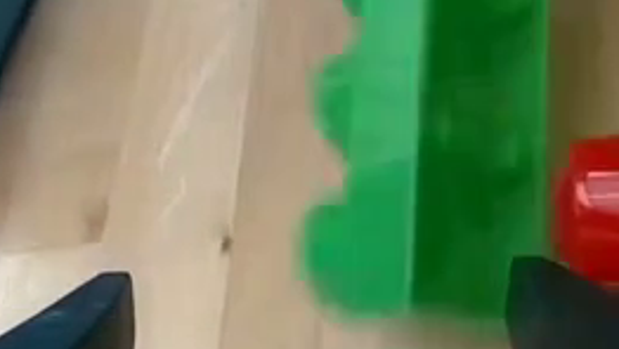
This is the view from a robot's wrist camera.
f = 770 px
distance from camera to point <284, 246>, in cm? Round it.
20 cm.

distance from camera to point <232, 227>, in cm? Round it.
21 cm.

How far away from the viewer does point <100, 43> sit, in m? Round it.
0.27 m.

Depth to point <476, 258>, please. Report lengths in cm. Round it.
14 cm.

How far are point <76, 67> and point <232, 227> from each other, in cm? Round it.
11 cm.

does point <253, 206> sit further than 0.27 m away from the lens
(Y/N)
N.

